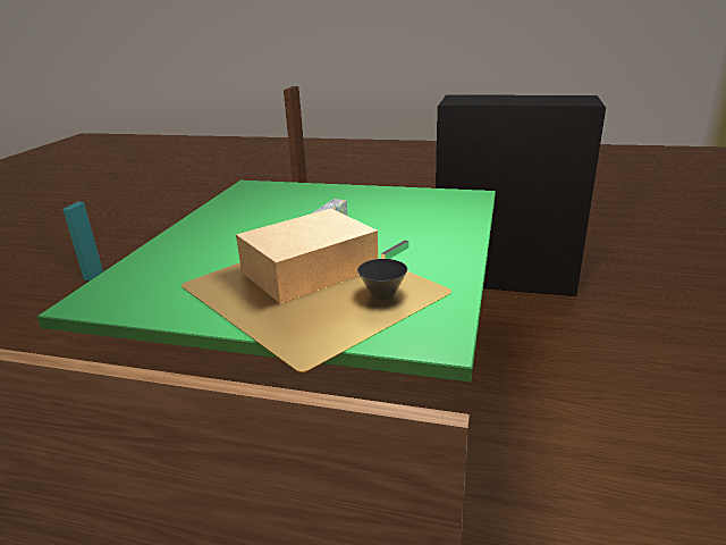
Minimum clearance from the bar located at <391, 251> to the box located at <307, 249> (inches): 1.2 inches
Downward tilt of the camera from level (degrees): 27 deg
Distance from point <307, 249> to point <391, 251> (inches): 8.8 inches
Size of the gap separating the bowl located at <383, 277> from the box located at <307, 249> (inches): 1.7 inches
